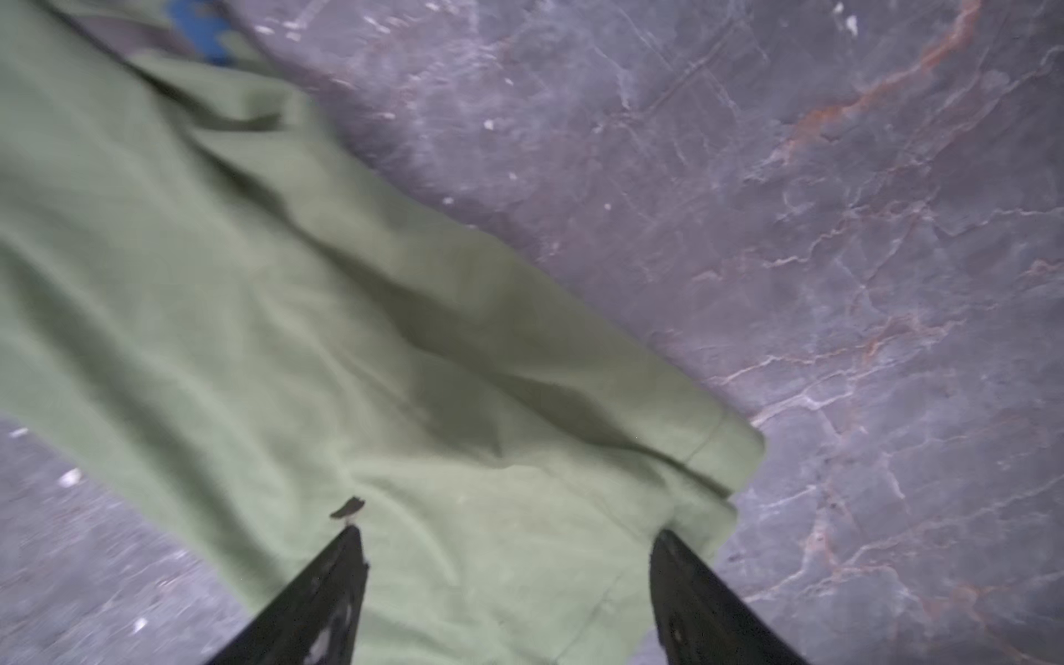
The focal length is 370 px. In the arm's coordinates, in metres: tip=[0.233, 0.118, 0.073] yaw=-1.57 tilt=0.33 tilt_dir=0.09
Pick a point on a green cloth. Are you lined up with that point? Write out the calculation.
Green cloth: at (271, 344)
Going straight down, the gripper lands at: (512, 454)
Gap right in the picture ≈ -0.088 m
Gap up in the picture ≈ 0.040 m
Picture right, in the arm's axes = (cos(yaw), sin(yaw)) = (cos(-1.57), sin(-1.57)) = (0.001, -1.000)
Picture up, in the arm's axes = (-sin(yaw), cos(yaw)) = (1.000, 0.001)
Move = gap right * picture right + gap up * picture up = -0.088 * (0.001, -1.000) + 0.040 * (1.000, 0.001) = (0.040, 0.088) m
New position = tip + move = (0.233, 0.118) + (0.040, 0.088) = (0.273, 0.206) m
Distance to move = sqrt(0.040^2 + 0.088^2) = 0.097 m
Lined up (within 0.02 m)? 0.097 >= 0.02, so no
